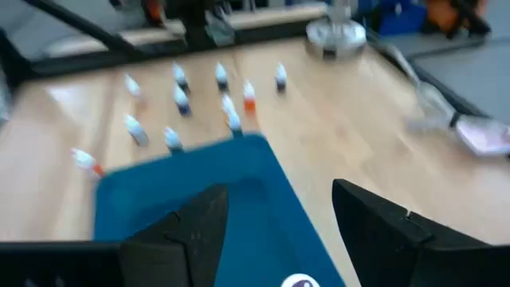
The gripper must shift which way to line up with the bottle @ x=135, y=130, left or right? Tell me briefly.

That's left.

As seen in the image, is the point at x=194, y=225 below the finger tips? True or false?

True.

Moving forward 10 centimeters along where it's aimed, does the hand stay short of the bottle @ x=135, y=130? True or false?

true

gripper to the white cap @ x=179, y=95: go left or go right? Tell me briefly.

Left, judging by the image.

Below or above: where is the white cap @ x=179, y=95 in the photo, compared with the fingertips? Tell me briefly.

The white cap @ x=179, y=95 appears above the fingertips in the photo.

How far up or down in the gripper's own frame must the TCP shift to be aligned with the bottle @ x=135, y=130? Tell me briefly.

Go 5.6 centimeters down.

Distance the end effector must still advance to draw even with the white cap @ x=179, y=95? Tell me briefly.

31.9 centimeters along the approach axis.

